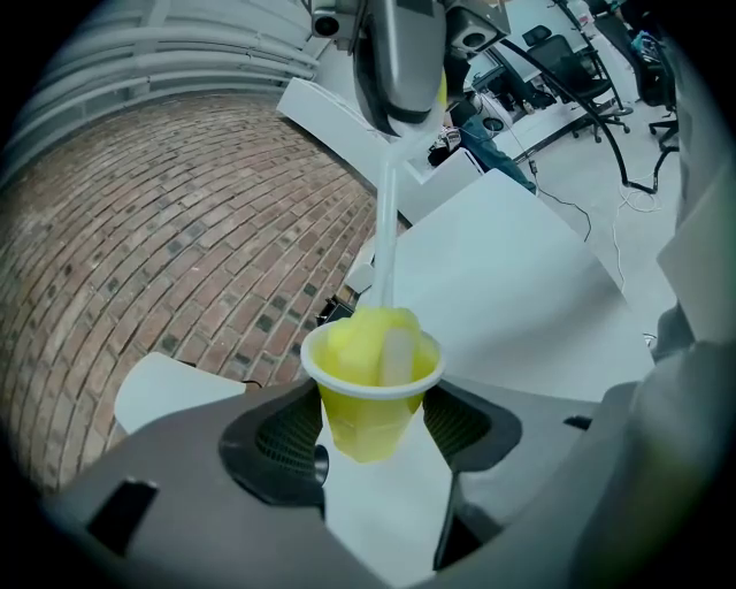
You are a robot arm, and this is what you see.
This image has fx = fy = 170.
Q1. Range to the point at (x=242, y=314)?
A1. 40.5cm

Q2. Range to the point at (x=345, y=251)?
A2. 76.4cm

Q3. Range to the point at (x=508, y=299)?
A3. 21.3cm

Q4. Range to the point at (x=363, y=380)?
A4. 6.1cm

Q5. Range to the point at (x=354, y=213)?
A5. 93.8cm

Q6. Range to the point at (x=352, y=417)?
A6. 6.5cm

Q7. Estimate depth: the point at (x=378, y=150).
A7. 93.2cm

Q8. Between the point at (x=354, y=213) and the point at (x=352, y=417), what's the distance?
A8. 100.9cm

